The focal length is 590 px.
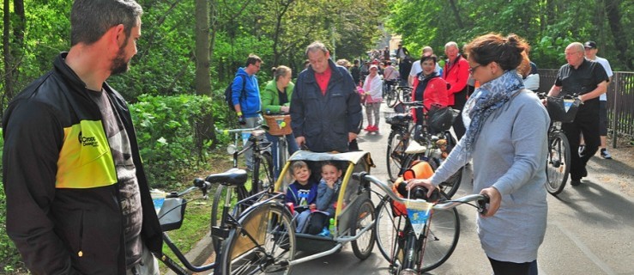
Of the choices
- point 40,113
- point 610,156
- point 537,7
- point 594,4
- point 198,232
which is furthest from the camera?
point 537,7

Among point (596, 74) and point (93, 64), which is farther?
point (596, 74)

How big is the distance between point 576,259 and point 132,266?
4.53 metres

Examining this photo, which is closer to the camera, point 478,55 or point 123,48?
point 123,48

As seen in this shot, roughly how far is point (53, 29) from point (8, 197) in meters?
12.8

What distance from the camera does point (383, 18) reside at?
36.2 metres

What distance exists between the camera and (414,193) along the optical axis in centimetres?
351

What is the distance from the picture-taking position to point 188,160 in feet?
32.1

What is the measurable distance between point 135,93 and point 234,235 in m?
10.5

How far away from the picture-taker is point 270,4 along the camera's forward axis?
20938 mm

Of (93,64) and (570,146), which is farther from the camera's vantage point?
(570,146)

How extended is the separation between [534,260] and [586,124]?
19.1ft

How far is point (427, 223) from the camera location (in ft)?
12.4

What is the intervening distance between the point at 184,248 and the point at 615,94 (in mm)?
9862

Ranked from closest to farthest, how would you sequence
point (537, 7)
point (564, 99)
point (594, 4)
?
point (564, 99), point (594, 4), point (537, 7)

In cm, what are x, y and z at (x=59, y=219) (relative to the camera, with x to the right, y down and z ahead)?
(-95, 30, 218)

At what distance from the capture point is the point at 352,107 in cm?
687

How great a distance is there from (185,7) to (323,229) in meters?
12.7

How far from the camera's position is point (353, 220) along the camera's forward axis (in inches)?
217

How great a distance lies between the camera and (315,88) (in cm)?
680

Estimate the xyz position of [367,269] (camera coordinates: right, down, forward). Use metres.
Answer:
(0.47, 1.22, 5.50)

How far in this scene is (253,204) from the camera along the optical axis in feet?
14.7

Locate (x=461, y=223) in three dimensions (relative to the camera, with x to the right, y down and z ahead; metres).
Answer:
(1.68, 1.01, 6.92)
